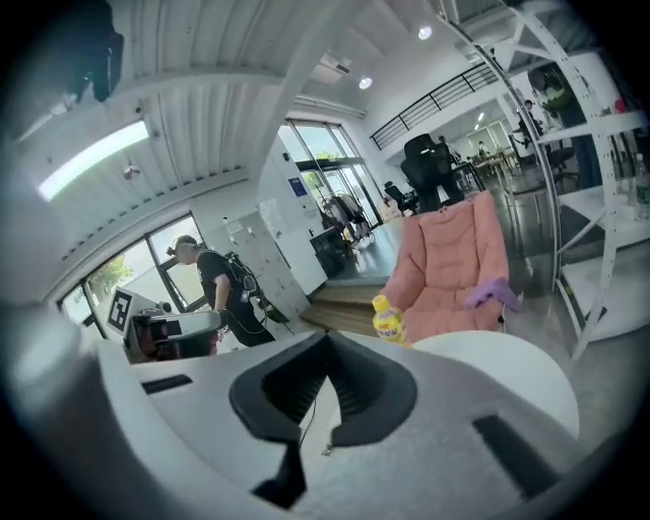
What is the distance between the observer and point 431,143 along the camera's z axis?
1073mm

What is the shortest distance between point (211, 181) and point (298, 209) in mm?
1751

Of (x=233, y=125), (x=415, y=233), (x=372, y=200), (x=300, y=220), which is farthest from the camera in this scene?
(x=372, y=200)

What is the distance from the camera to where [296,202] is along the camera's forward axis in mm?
3159

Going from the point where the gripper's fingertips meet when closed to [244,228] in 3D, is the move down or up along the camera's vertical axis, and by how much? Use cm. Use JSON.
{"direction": "up", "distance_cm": 43.7}

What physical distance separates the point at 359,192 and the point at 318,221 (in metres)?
2.525

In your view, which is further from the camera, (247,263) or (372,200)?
(372,200)

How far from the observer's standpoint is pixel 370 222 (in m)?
5.077

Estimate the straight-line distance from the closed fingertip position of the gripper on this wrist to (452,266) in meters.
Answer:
1.053

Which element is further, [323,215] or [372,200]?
[372,200]

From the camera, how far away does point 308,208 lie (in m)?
3.301

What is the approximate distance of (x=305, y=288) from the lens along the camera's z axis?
7.994 ft

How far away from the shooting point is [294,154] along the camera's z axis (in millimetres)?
3719

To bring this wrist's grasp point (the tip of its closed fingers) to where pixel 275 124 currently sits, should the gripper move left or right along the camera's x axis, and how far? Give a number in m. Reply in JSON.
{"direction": "left", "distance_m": 0.663}

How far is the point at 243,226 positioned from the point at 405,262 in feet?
7.030

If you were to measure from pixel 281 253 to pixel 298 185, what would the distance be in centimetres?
178.8

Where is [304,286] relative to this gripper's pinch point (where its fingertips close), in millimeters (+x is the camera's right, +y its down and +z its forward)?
(-348, 483, 2326)

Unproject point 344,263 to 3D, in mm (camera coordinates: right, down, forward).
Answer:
(375, 193, 3037)

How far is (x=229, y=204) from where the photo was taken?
2.395 meters

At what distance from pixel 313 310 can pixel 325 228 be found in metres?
1.897

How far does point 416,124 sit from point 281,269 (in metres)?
6.829

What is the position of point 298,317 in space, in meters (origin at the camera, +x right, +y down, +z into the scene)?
(-0.444, 1.010, 2.304)

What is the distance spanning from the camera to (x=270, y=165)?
2965 mm

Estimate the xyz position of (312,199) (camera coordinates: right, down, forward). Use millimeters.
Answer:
(-318, -1259, 3421)

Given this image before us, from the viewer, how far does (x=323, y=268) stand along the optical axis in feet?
8.875

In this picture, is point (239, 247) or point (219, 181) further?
point (219, 181)

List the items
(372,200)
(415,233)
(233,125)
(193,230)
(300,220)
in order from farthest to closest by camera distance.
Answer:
(372,200) > (300,220) > (193,230) > (233,125) > (415,233)
